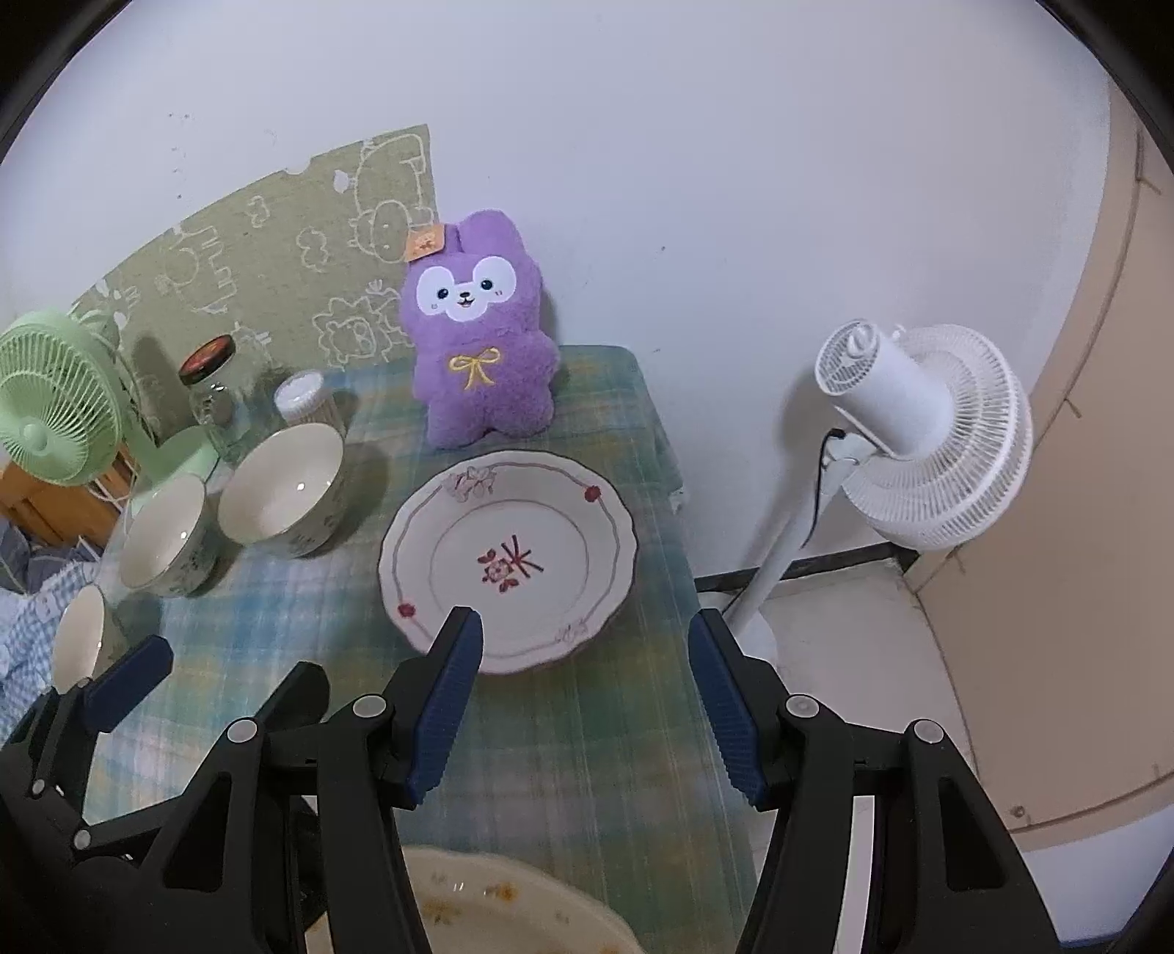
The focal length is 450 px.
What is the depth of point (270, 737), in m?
0.065
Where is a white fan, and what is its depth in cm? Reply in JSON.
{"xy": [935, 465], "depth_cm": 38.8}
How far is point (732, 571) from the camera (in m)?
1.017
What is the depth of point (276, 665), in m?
0.273
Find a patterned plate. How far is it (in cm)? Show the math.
Position in the image: (527, 538)
Edge pixels: (383, 598), (632, 524)
Size in the image = sqrt((632 - 383)^2 + (598 - 524)^2) = 260 px
Real size: about 17.6 cm
Distance = focal length * real size / size in the image = 450 * 17.6 / 260 = 30.5 cm
